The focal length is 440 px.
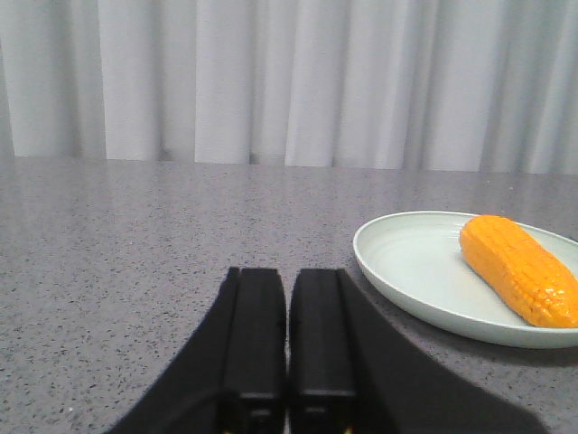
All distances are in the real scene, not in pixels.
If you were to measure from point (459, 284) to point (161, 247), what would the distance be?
0.845 feet

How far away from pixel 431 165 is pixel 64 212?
1.785 feet

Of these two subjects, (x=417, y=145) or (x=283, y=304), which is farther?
(x=417, y=145)

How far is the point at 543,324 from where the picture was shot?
287 millimetres

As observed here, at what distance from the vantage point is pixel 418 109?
2.364ft

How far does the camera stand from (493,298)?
33.2 cm

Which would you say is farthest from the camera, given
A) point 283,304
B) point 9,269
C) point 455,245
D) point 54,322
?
point 455,245

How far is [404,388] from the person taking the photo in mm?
67

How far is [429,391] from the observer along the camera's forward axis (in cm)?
6.6

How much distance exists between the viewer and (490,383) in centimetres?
24.7

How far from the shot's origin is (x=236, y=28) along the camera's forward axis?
66.7 cm

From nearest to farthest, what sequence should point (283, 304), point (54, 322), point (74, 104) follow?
point (283, 304), point (54, 322), point (74, 104)

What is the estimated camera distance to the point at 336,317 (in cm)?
9.5

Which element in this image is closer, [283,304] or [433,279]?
[283,304]

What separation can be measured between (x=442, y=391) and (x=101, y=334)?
25.8cm

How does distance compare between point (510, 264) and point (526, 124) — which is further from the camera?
point (526, 124)

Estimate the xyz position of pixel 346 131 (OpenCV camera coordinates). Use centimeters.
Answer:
(9.3, -10.7, 72.6)

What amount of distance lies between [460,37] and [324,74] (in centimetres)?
20.5

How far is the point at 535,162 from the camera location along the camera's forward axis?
2.395ft

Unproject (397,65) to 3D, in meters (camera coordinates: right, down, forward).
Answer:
(0.164, -0.199, 0.675)

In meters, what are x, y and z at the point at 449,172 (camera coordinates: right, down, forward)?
(0.259, -0.040, 0.721)

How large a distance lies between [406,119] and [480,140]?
122 millimetres

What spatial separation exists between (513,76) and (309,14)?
33.3cm
